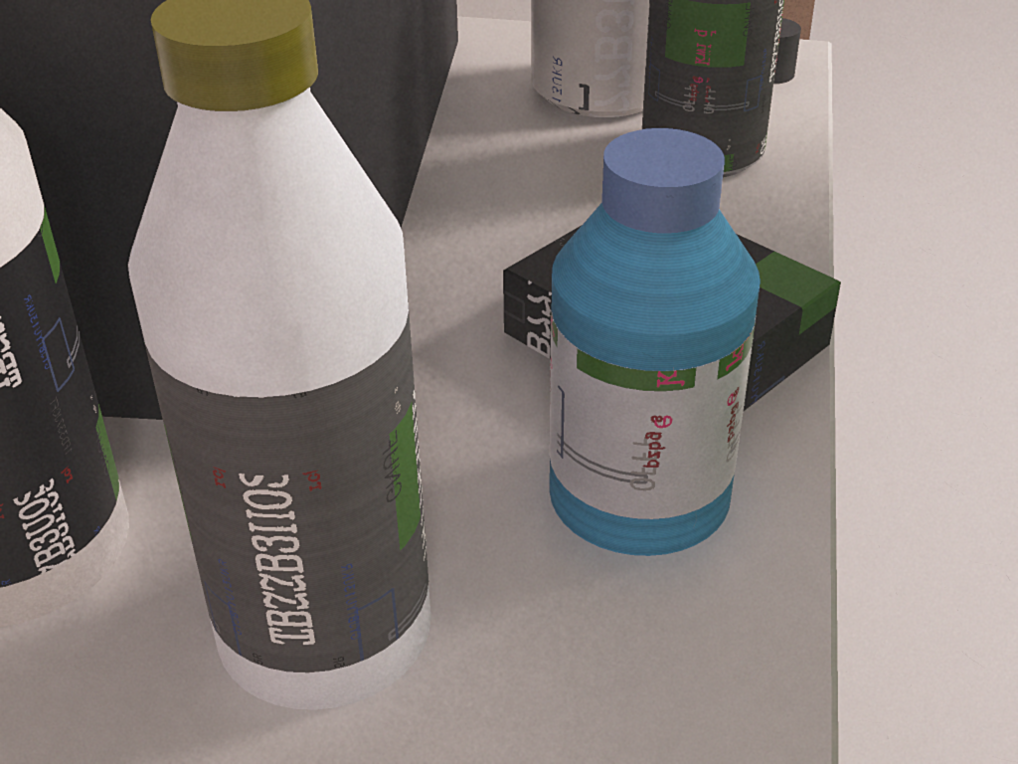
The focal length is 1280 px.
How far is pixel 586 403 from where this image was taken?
344mm

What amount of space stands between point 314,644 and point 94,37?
0.550 feet

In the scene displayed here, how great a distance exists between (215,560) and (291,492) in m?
0.036

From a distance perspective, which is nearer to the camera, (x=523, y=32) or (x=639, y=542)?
(x=639, y=542)

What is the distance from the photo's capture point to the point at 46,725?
1.073 feet

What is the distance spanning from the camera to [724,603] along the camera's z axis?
35.6 cm

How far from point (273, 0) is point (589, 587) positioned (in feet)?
0.612

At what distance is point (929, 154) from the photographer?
2.162 m

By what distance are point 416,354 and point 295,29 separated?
21.6 centimetres

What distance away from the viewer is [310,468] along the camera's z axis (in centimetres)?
27.9

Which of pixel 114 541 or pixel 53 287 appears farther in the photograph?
pixel 114 541

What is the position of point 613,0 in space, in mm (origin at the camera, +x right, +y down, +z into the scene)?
(44, -161, 541)

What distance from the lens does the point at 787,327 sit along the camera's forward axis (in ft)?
1.363

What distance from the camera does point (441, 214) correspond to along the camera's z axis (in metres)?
0.518

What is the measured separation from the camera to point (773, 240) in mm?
501

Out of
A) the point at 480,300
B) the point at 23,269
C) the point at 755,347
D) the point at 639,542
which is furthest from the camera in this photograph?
the point at 480,300

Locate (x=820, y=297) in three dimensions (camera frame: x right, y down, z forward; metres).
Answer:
(0.103, -0.028, 0.424)
